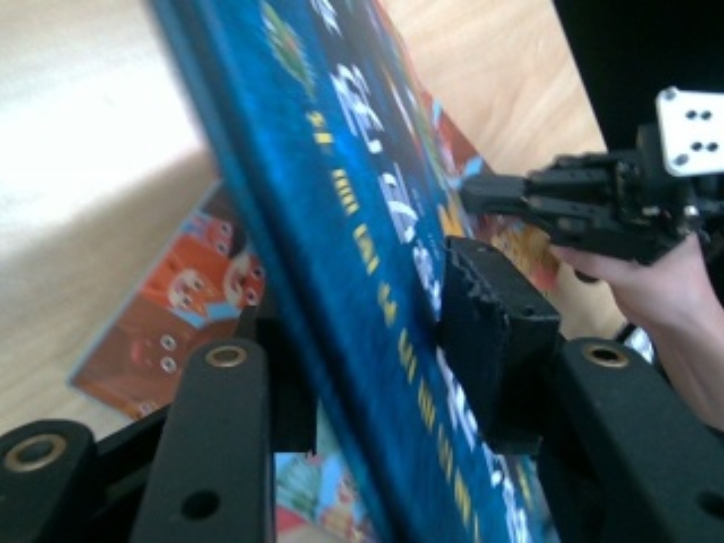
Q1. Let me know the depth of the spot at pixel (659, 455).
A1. Roughly 57 millimetres from the viewpoint.

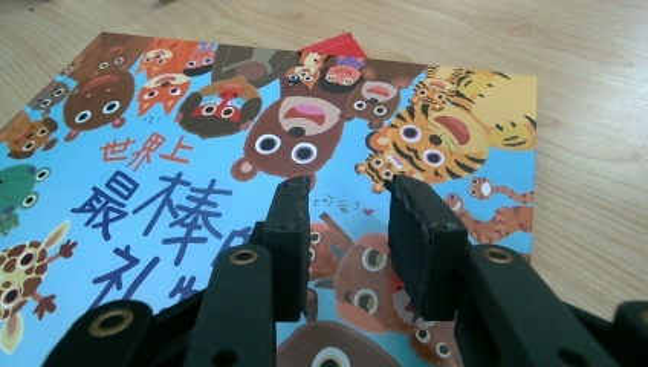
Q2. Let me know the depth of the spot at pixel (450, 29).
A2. Roughly 207 millimetres from the viewpoint.

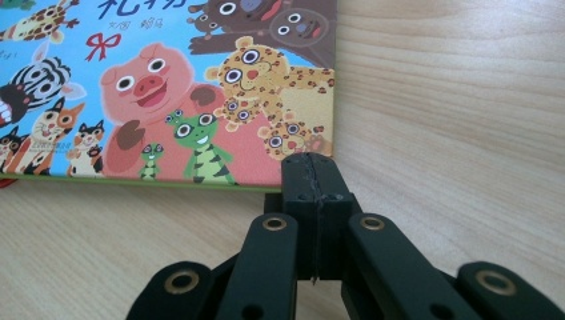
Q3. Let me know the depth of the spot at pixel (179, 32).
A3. Roughly 157 millimetres from the viewpoint.

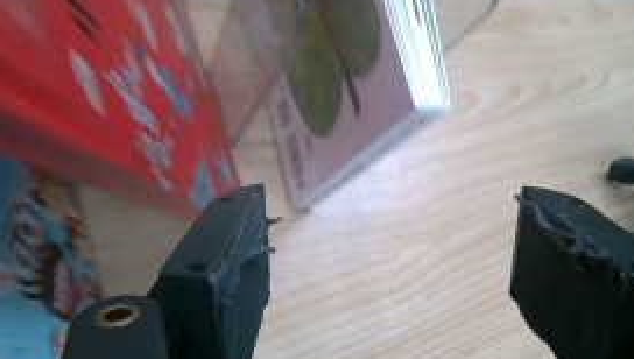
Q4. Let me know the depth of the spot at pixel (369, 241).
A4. Roughly 302 millimetres from the viewpoint.

